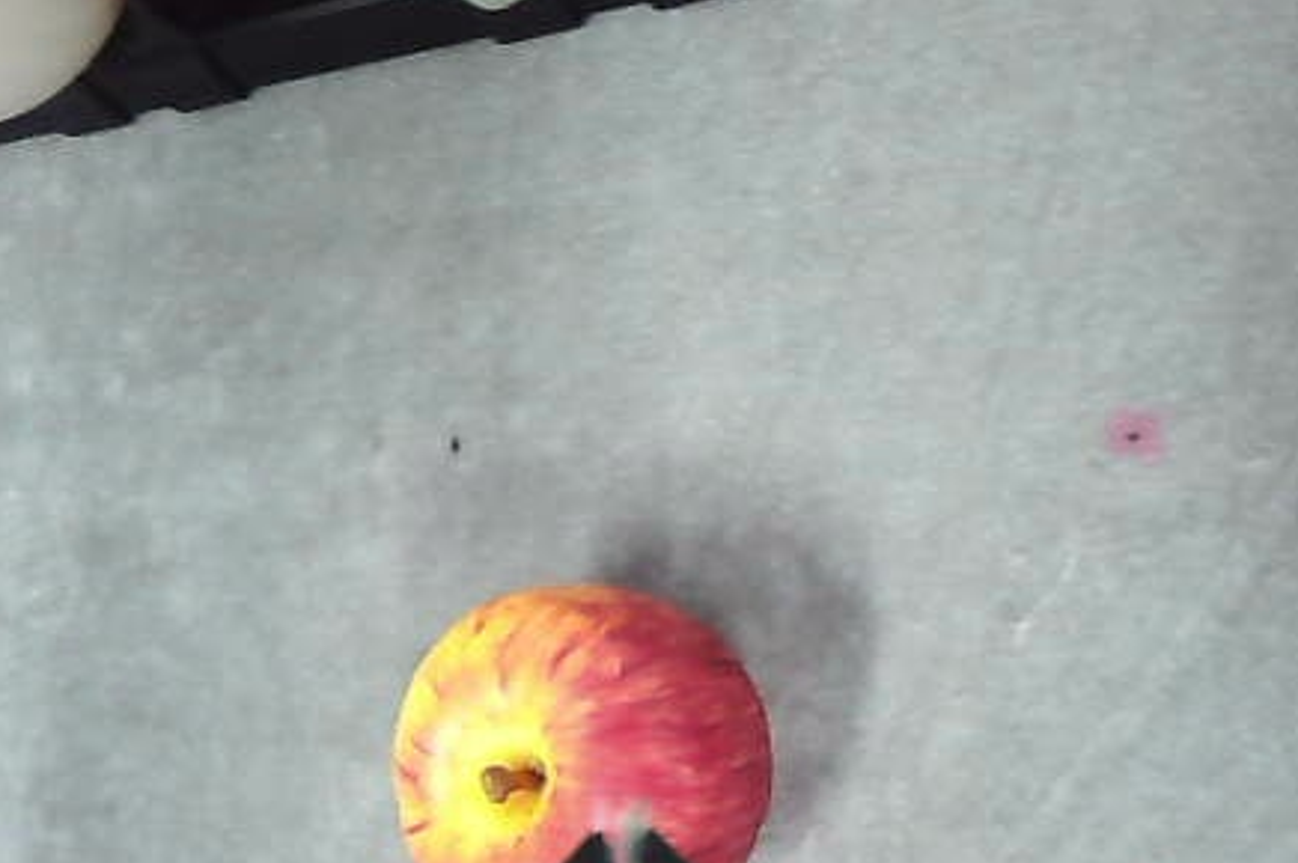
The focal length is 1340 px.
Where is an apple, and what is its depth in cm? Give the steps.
Location: (582, 712)
Endpoints: (397, 785), (764, 711)
Apparent size = √((764 - 397)² + (785 - 711)²) = 374 px
Real size ≈ 7.5 cm
Distance from the camera = focal length × real size / apparent size = 1340 × 7.5 / 374 = 26.9 cm
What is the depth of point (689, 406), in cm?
31.5
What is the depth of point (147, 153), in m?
0.397
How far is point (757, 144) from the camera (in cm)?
31.3
